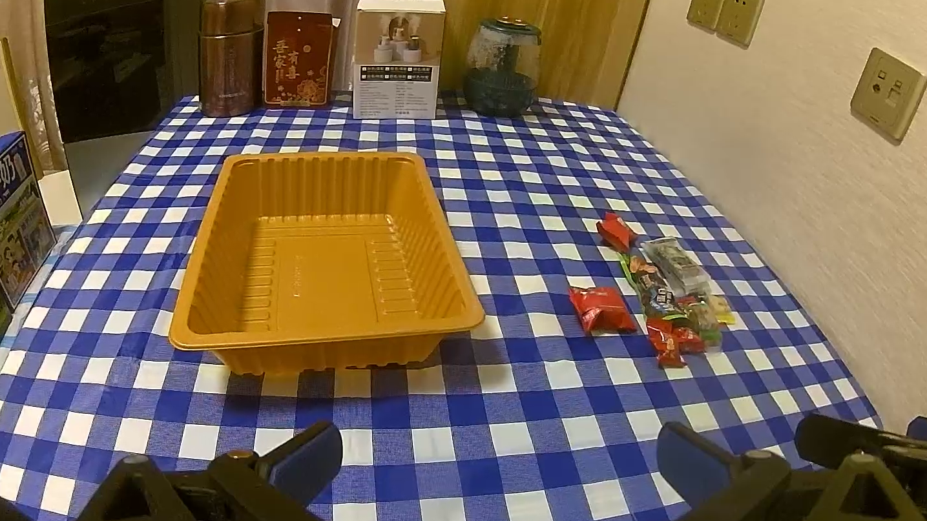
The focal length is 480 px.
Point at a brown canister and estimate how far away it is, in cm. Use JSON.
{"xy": [230, 20], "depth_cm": 55.0}
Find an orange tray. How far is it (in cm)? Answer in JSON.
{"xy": [324, 259], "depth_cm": 43.7}
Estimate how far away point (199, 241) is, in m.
0.33
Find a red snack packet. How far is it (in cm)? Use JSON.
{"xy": [601, 309], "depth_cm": 41.2}
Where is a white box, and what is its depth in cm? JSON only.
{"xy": [400, 35], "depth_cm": 61.9}
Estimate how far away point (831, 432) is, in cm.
14.6
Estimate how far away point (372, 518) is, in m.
0.27
